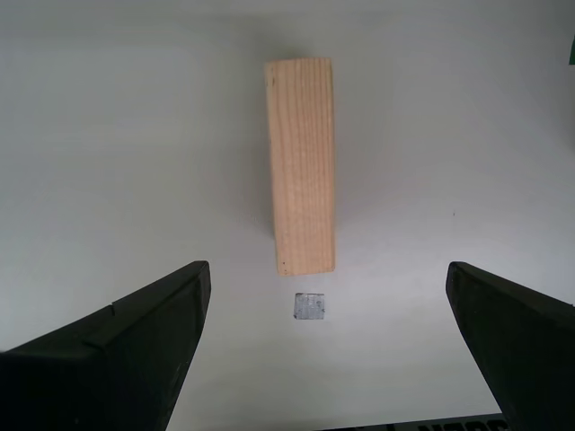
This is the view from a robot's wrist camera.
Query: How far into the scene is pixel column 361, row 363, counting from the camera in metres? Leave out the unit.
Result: 0.31
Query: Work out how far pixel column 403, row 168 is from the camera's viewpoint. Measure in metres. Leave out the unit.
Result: 0.26
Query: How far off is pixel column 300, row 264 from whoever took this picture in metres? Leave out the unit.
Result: 0.21
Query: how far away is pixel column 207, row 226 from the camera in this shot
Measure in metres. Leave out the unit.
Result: 0.27
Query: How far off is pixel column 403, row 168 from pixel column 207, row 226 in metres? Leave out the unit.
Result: 0.15
